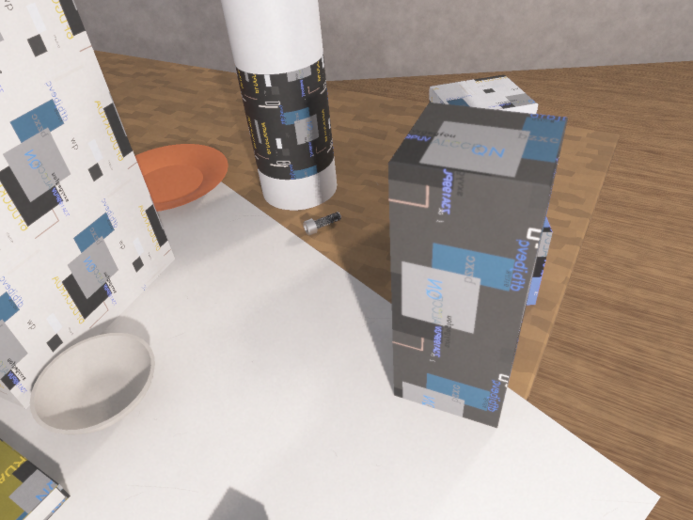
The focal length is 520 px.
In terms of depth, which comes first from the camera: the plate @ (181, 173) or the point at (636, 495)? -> The point at (636, 495).
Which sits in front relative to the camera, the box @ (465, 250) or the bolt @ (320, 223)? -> The box.
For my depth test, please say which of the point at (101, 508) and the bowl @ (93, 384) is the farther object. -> The bowl @ (93, 384).
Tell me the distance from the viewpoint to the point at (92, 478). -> 36.1 cm.
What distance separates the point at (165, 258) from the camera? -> 51.9 cm.
